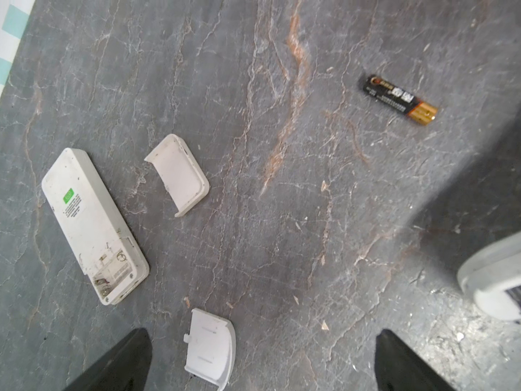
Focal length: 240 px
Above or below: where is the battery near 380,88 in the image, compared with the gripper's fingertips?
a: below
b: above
b
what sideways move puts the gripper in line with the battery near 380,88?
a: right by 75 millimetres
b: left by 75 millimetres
a
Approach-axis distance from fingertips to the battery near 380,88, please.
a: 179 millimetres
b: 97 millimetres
b
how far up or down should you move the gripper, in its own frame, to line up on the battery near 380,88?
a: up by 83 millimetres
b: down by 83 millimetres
a
